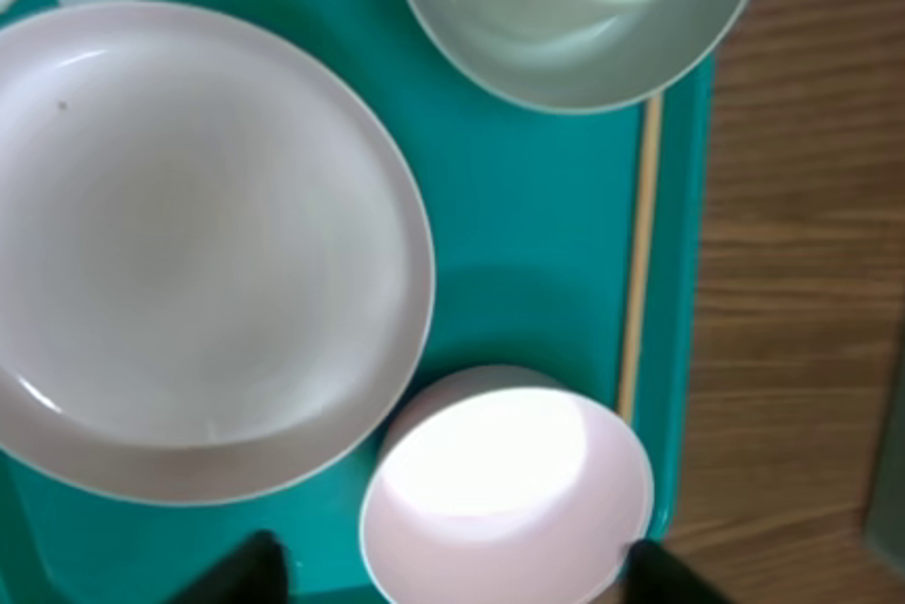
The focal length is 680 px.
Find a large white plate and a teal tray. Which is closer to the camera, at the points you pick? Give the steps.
Large white plate: at (155, 241), depth ~ 24.6 cm
Teal tray: at (90, 554), depth ~ 30.1 cm
Depths: 24.6 < 30.1
Answer: large white plate
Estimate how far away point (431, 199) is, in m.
0.267
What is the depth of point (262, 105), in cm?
23.6
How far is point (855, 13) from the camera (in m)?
0.269
